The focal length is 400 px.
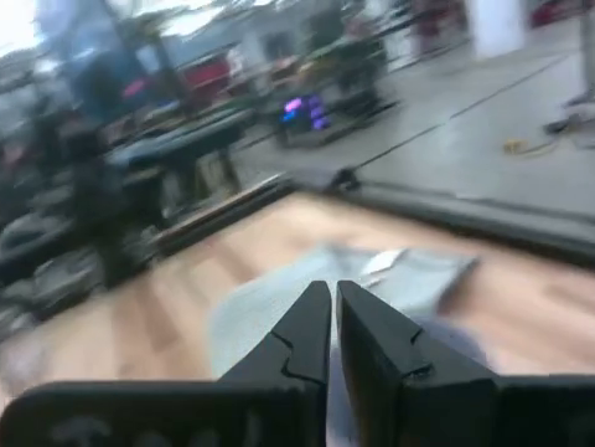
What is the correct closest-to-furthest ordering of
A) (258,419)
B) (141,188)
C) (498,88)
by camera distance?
1. (258,419)
2. (141,188)
3. (498,88)

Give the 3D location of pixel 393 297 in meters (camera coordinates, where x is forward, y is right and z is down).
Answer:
(0.386, 0.092, 0.071)

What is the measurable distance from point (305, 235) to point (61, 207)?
0.362 metres

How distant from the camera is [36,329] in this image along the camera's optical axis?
2.143 feet

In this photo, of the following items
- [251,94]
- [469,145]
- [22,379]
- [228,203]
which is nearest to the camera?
[22,379]

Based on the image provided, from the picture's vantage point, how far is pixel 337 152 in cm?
435.0

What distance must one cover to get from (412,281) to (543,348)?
12.8cm

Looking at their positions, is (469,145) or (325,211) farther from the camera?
(469,145)

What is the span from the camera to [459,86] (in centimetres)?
507.6

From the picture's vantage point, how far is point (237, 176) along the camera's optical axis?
5.302 feet

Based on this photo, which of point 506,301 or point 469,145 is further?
point 469,145

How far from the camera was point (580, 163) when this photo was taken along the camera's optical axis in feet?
7.768

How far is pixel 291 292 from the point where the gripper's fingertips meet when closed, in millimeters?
338

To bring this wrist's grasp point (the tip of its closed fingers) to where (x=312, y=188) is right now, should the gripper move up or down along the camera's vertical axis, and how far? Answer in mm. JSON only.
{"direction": "up", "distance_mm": 88}

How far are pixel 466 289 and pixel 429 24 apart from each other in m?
6.522

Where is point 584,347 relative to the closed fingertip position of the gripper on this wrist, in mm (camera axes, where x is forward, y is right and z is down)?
(176, 195, 68)

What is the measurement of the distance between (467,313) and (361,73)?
5.176 meters

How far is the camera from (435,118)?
13.710ft

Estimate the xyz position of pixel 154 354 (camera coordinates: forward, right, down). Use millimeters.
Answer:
(466, -168, 153)

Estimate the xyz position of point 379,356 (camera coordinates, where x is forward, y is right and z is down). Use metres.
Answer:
(0.068, 0.014, 0.023)

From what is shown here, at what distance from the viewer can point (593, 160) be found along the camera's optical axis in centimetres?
234.6

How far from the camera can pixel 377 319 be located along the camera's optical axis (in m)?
0.080

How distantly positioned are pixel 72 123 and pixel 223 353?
40.4 cm

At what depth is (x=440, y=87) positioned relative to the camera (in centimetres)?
528.2

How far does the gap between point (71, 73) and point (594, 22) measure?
12.368 ft

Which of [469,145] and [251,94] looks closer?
[469,145]

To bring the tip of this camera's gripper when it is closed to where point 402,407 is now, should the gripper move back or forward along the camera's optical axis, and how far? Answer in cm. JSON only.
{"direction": "back", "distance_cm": 5.0}
